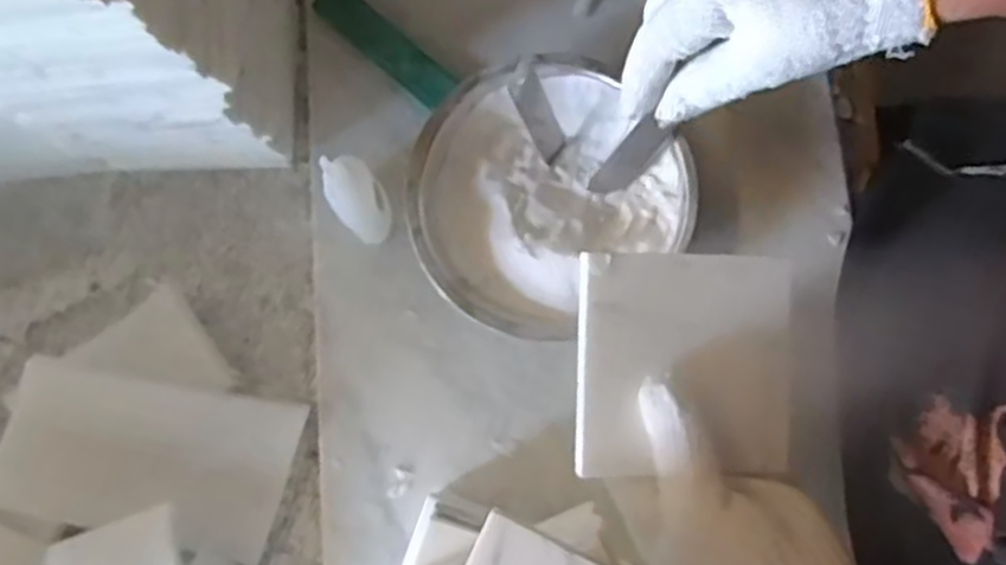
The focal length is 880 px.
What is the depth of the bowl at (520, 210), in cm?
48.4
